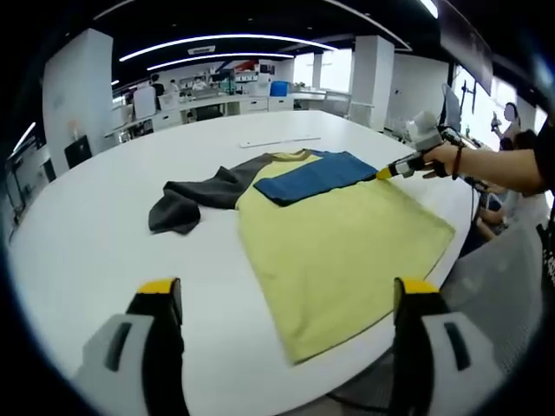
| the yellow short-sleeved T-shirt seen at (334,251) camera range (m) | 0.237 |
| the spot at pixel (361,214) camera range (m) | 0.302 |
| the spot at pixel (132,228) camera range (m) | 0.245 |
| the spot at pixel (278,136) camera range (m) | 0.638 |
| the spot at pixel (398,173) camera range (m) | 0.357 |
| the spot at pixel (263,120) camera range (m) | 0.880 |
